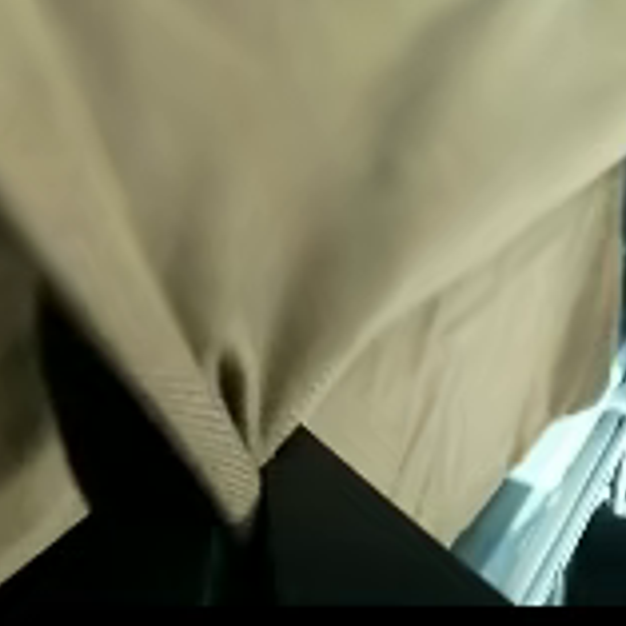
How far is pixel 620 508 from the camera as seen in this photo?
2.858 feet

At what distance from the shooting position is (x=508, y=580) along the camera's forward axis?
0.734m

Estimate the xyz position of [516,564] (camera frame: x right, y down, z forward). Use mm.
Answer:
(154, 191, 747)

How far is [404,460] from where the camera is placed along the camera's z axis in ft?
1.439

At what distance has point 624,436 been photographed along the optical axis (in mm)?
944

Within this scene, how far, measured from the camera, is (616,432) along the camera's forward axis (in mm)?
941

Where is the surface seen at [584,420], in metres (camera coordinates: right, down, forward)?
(0.239, 0.095, 0.867)

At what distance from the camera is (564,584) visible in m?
0.814

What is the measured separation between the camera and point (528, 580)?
75.7 cm

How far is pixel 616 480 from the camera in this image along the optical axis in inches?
36.64

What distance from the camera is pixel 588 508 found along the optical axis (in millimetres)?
847
